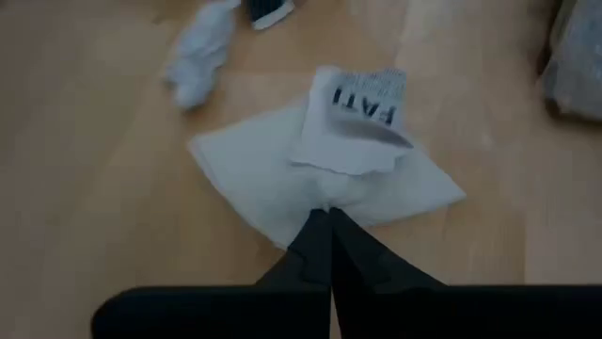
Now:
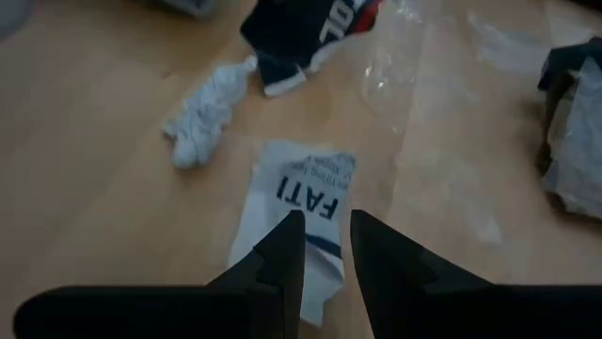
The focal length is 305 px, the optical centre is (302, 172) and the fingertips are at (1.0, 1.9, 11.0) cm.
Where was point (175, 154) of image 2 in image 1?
[178, 98]
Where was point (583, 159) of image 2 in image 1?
[583, 59]
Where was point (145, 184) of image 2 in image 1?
[157, 127]
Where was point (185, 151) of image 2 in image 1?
[185, 94]
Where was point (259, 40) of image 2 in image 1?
out of view
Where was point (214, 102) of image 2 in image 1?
[204, 43]
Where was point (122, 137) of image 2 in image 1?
[129, 88]
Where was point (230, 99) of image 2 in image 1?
[220, 38]
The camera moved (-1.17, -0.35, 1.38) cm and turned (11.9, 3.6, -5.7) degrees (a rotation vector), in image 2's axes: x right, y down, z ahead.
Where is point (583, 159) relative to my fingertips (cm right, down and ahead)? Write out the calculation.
Match in image 1: (583, 59)
Lens distortion: small
With the camera's turn undone = (583, 59) rotated by (-11.9, -3.6, 5.7) degrees = (545, 155)
Disparity in x = 545 - 583 = -38 px
Pixels from centre = 545 - 302 = 243 px
Depth = (focal length × move right - pixels from centre × move ahead) / disparity = (305 × (-1.17) - 243 × 1.38) / (-38) = (-356.85 - 335.34) / (-38) = -692.19 / (-38) = 18.2 cm
Right of the camera ≈ 17.0 cm
Down from the camera ≈ -0.8 cm
Offset = (right, down, depth) - fingertips = (17.0, -0.8, 18.2) - (1.0, 1.9, 11.0) = (16.0, -2.7, 7.2) cm
Is that point where the fingertips would close? no
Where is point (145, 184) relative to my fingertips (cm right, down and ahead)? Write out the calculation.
Match in image 1: (157, 127)
Lens distortion: small
With the camera's turn undone = (157, 127) rotated by (-11.9, -3.6, 5.7) degrees = (137, 175)
Disparity in y = 175 - 184 = -9 px, too small to triangulate
Depth ≈ 13.9 cm
Right of the camera = (x - centre x) × depth / focal length = (145 - 302) × 13.9 / 305 = -7.2 cm
Down from the camera = (y - centre y) × depth / focal length = (184 - 172) × 13.9 / 305 = 0.5 cm
Offset = (right, down, depth) - fingertips = (-7.2, 0.5, 13.9) - (1.0, 1.9, 11.0) = (-8.2, -1.4, 2.9) cm
Is that point where the fingertips would close? no
